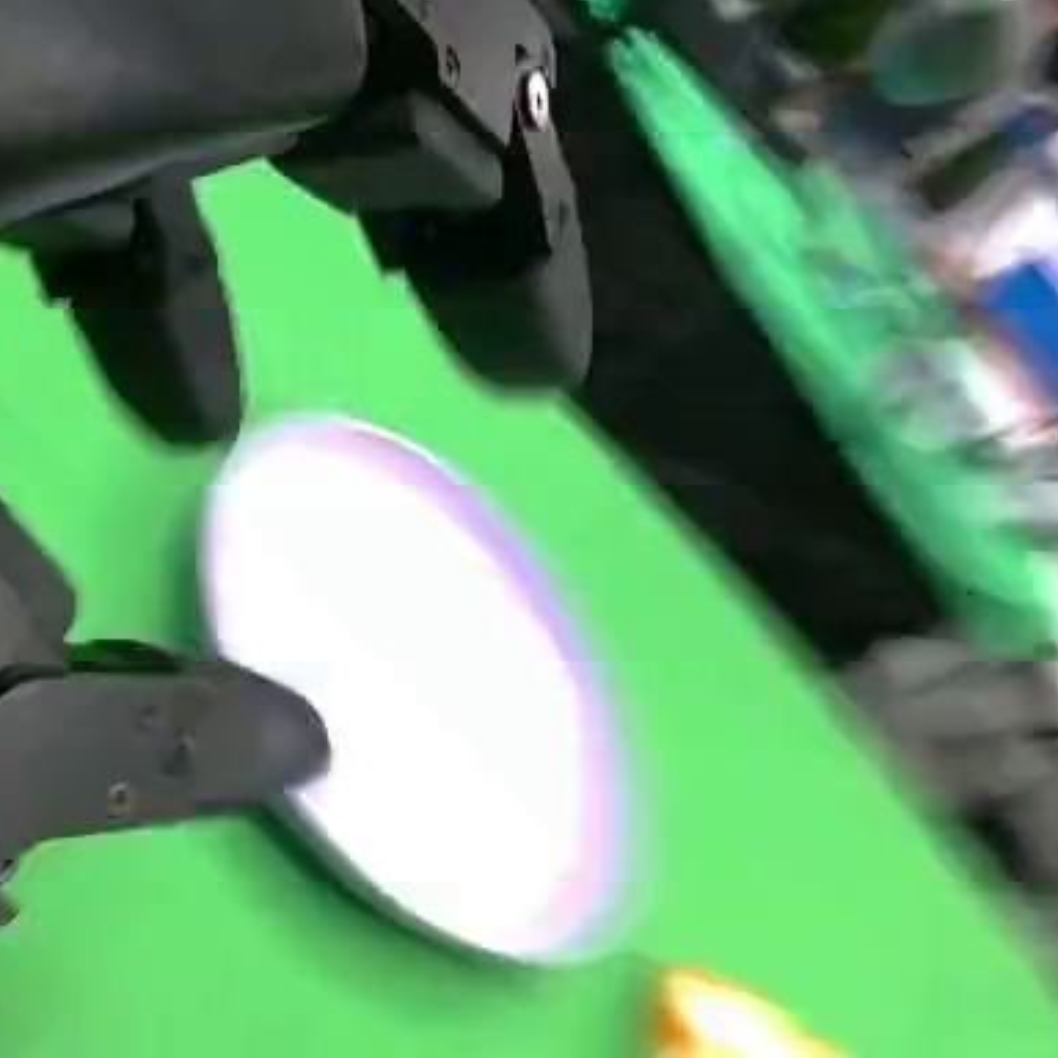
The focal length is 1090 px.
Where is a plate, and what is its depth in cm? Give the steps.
Pixel: (414, 676)
Edges: (304, 418), (532, 962)
Apparent size = sqrt((532 - 304)^2 + (962 - 418)^2) = 590 px
True size: about 19.6 cm
Distance from the camera = focal length * true size / apparent size = 1090 * 19.6 / 590 = 36.2 cm
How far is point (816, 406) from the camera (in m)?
0.969
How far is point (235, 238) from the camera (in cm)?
48.2
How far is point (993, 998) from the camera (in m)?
0.584
